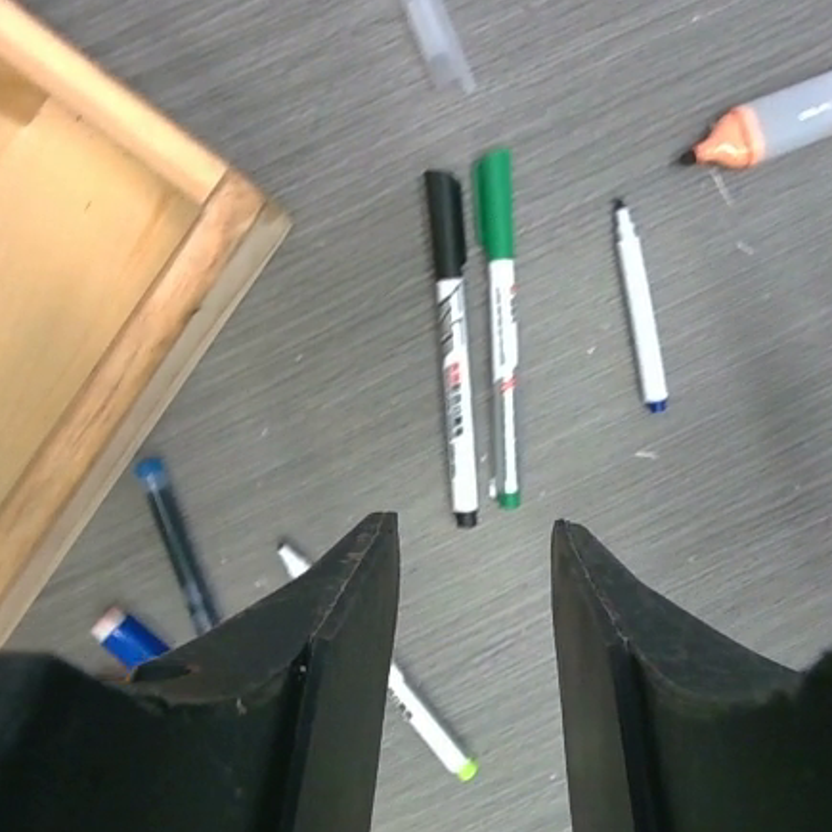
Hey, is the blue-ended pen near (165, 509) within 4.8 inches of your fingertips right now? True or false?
False

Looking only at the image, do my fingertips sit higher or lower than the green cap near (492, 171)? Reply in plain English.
The fingertips are lower in the image.

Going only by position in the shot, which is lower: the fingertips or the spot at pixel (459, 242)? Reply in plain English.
In the shot, the fingertips appear lower than the spot at pixel (459, 242).

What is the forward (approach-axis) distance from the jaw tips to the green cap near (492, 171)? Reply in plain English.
The forward offset of the green cap near (492, 171) from the gripper's fingertips along the tool axis is 7.2 inches.

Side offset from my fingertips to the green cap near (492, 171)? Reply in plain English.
The left/right displacement of the green cap near (492, 171) relative to the tool tip is 0.2 inches to the right.

